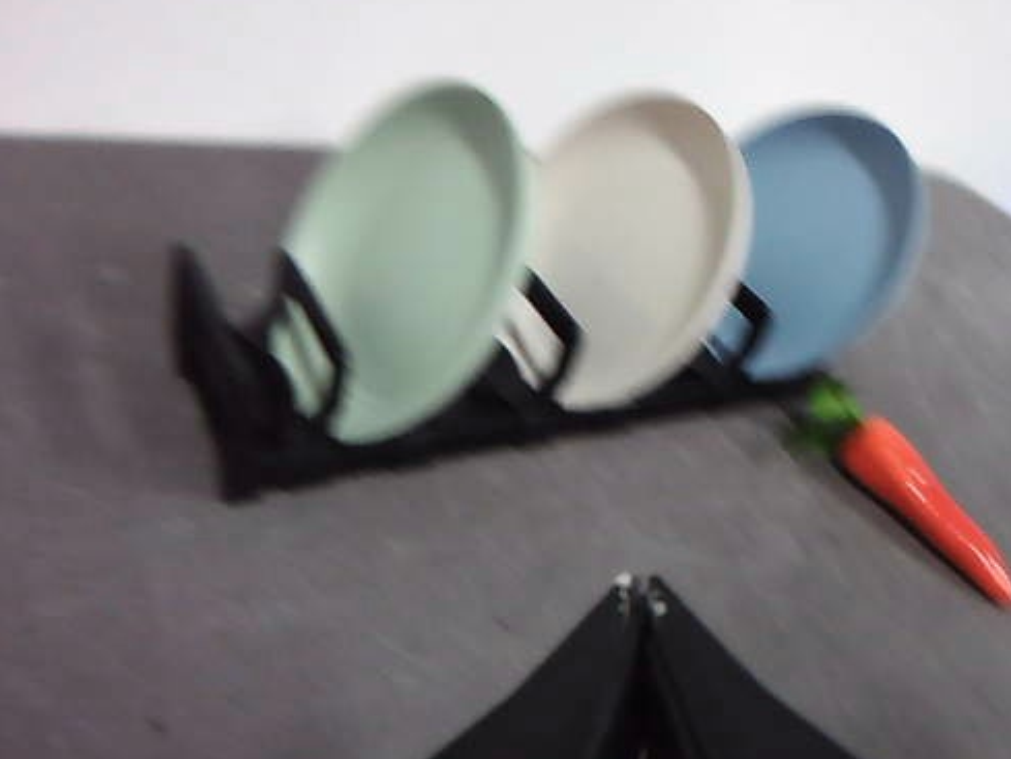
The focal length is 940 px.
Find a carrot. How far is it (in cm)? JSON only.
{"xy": [875, 453], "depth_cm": 59.3}
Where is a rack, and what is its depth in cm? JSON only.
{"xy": [273, 447], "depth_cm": 46.4}
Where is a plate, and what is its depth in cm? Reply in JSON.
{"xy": [406, 236], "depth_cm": 51.6}
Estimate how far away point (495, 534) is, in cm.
48.8
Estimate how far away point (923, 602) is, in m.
0.539
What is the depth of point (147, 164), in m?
0.679
